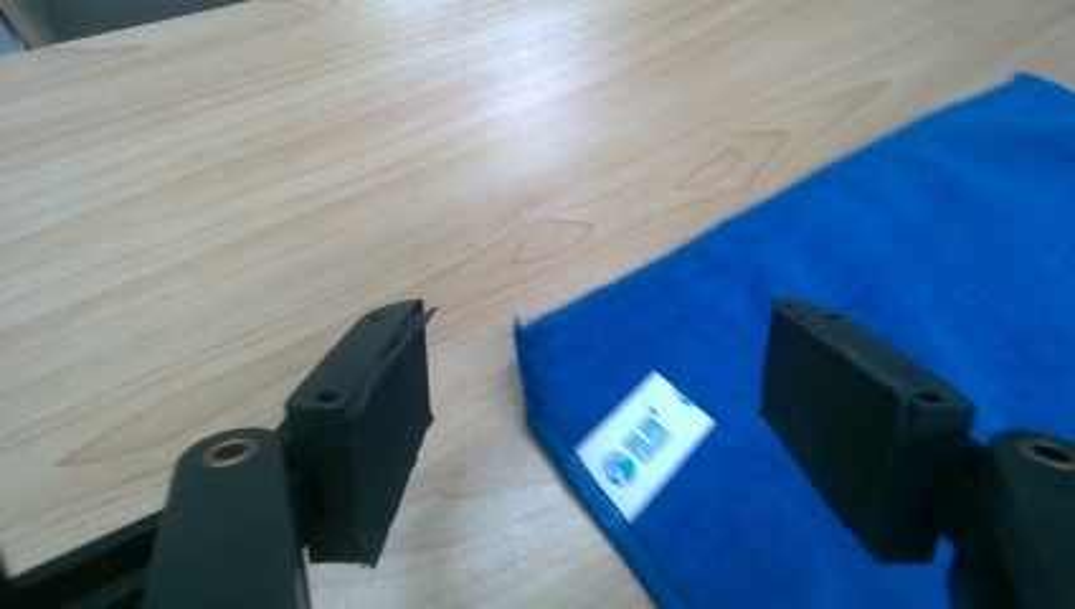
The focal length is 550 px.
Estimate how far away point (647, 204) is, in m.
0.194
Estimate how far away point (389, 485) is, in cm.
7.8
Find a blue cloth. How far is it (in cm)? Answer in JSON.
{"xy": [919, 237], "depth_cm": 19.3}
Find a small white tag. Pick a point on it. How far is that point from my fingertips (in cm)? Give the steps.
Where the fingertips would meet: at (585, 340), depth ≈ 11.4 cm
Small white tag: at (637, 450), depth ≈ 14.3 cm
Forward = object depth − fingertip depth = 14.3 − 11.4 = 2.9 cm
Right of the fingertips ≈ 1.6 cm
Down from the fingertips ≈ 3.0 cm
Straight-line distance = √(forward² + right² + down²) = √(2.9² + 1.6² + 3.0²) = 4.5 cm
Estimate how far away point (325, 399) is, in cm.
6.7
